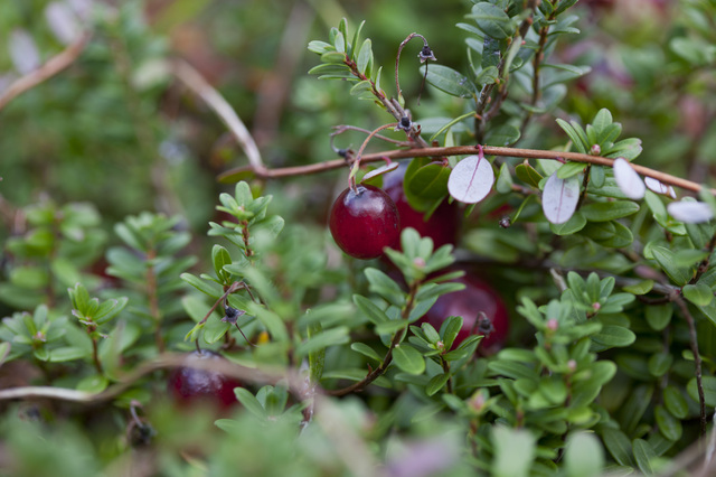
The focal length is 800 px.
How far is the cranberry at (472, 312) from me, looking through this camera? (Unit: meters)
0.175

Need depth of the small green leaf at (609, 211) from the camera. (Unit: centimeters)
15.8

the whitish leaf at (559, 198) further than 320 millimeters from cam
No

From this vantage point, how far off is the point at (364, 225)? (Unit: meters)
0.152

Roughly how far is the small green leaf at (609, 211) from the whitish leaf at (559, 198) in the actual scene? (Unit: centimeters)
1.3

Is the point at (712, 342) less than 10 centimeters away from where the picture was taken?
No

